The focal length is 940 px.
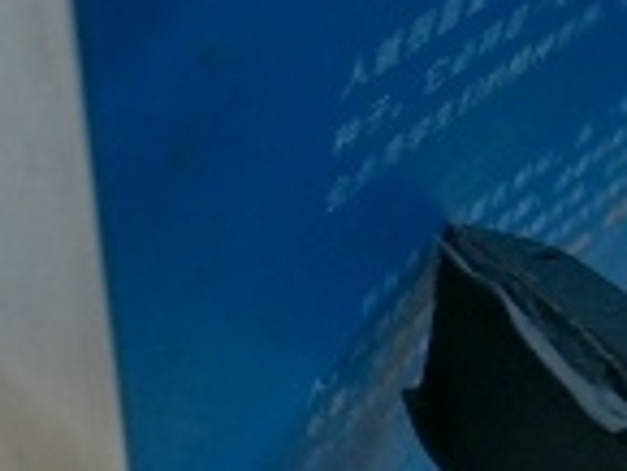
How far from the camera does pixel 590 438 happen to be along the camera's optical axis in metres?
0.077

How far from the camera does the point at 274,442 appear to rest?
0.330ft

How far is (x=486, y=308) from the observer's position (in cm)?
9.3

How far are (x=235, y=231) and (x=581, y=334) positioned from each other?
29 millimetres

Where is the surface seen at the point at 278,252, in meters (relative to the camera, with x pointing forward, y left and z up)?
(0.087, 0.003, -0.002)

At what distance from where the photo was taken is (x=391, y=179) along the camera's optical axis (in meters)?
0.101

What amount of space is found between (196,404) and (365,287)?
0.023m

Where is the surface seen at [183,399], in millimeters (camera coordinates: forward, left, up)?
(83, 12, -15)

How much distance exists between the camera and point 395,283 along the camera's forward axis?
10.2 cm

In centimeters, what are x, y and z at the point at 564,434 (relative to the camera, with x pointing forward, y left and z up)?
(8.0, -2.0, -1.6)

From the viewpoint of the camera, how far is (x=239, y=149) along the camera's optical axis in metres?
0.076

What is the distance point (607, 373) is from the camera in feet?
0.258

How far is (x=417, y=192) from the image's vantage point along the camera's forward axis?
0.328 feet

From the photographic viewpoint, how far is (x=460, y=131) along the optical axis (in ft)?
0.363
